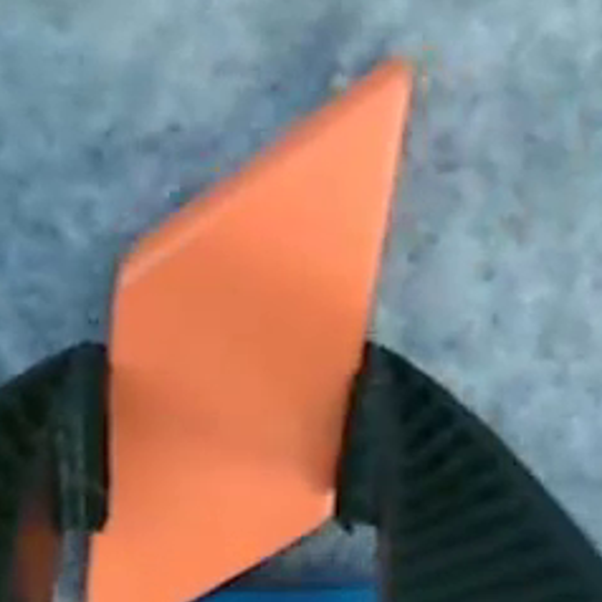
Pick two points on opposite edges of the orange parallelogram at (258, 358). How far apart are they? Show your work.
Physical size ≈ 2.4 cm
Opposite edges: (112, 332), (353, 376)
Size in the image = sqrt((353 - 112)^2 + (376 - 332)^2) = 245 px
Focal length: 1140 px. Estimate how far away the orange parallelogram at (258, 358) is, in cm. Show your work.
Distance = focal length * physical size / size in the image = 1140 * 2.4 / 245 = 11.2 cm
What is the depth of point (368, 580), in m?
0.131
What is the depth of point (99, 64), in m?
0.112
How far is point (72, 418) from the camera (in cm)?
10.8
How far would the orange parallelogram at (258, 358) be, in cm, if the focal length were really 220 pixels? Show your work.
Distance = focal length * physical size / size in the image = 220 * 2.4 / 245 = 2.2 cm
